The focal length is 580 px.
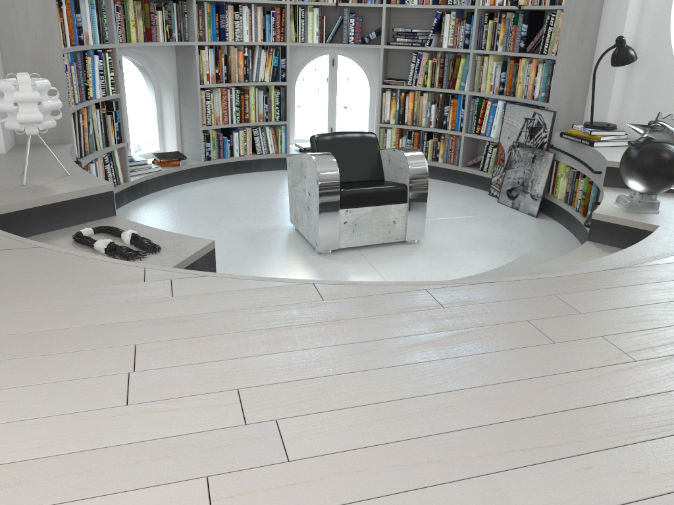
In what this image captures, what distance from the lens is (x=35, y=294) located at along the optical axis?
1.78m

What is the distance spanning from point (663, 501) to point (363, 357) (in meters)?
0.70

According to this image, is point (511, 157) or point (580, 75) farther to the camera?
point (511, 157)

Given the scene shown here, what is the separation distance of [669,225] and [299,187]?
2.31 metres

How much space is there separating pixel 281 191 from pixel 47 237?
2.84 meters

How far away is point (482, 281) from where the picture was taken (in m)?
1.96

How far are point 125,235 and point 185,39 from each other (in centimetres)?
317

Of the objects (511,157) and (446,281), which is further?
(511,157)

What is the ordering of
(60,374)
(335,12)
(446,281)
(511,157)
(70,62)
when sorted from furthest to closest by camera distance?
(335,12)
(511,157)
(70,62)
(446,281)
(60,374)

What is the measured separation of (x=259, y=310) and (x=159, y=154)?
4.15 m

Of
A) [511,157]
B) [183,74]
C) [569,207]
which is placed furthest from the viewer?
[183,74]

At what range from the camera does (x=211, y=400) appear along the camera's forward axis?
1.31 m

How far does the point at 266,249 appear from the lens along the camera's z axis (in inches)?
159

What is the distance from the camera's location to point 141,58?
5.42m

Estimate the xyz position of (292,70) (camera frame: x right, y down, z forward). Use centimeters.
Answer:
(-47, -174, 616)

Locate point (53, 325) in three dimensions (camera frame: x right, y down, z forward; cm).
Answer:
(-78, 25, 161)

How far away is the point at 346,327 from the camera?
5.40 ft

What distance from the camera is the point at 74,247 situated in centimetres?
260

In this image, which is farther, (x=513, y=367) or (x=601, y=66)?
(x=601, y=66)

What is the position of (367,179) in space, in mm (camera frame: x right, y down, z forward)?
(228, -417, 4353)

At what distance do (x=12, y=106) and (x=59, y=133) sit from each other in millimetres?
1114

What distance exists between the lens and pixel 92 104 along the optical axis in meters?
4.36

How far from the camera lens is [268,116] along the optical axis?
5.94m
